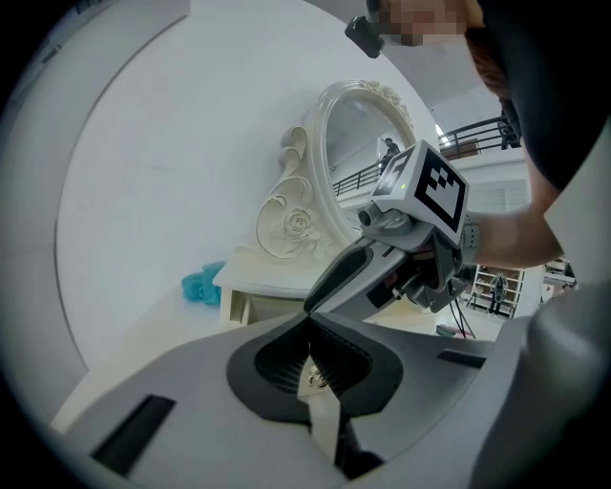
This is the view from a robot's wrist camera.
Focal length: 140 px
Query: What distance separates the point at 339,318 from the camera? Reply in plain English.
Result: The distance between the lens and the point at 339,318 is 9.9 cm.
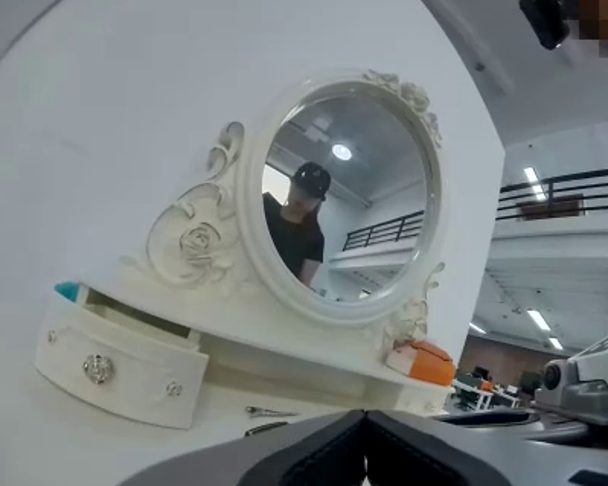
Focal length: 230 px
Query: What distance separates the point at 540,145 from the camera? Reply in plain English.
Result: The distance between the lens and the point at 540,145 is 279.8 cm.
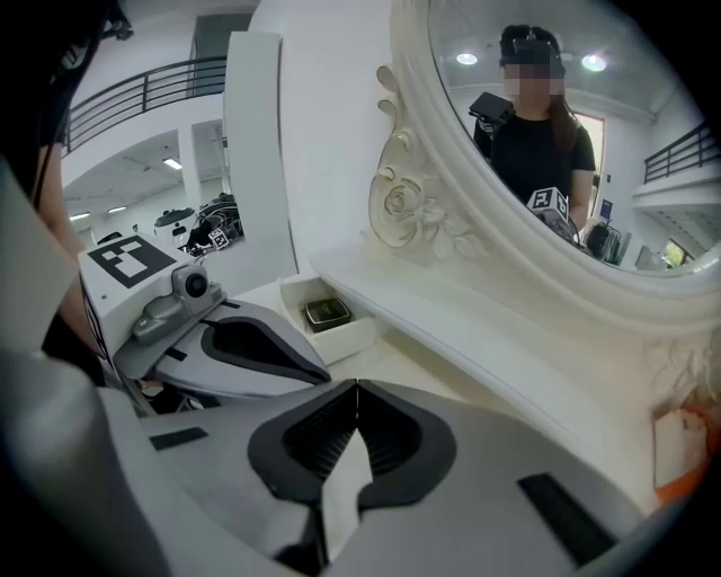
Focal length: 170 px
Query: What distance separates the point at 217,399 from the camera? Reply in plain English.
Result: The distance between the lens and the point at 217,399 is 6.6 cm.
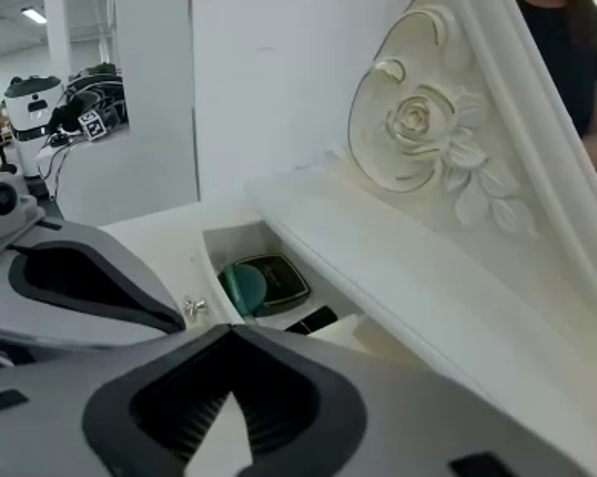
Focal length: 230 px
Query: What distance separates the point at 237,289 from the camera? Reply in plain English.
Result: The distance between the lens and the point at 237,289 is 20.6 cm.
